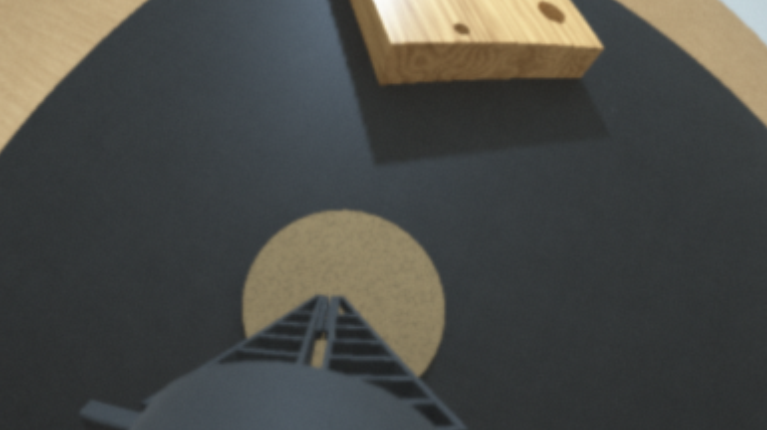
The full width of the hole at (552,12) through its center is 0.025 meters.
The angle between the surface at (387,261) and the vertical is 90°.
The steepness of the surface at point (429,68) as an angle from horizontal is 90°.
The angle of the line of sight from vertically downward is 25°.
